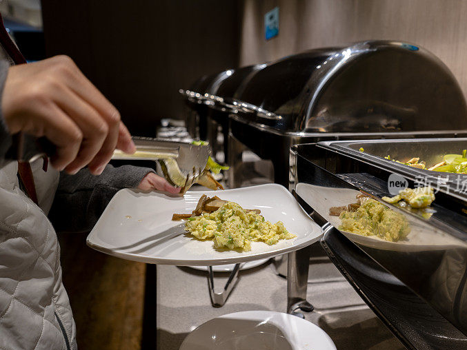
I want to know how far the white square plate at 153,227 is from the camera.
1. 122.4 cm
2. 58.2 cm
2. 58.2 cm
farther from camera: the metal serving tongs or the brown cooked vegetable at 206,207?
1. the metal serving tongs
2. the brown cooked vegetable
2. the brown cooked vegetable
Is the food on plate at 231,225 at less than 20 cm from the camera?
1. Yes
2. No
2. No
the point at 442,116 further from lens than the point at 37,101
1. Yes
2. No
1. Yes
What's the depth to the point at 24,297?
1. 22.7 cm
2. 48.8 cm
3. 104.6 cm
2. 48.8 cm
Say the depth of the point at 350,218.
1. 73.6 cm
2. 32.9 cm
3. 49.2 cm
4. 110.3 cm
3. 49.2 cm
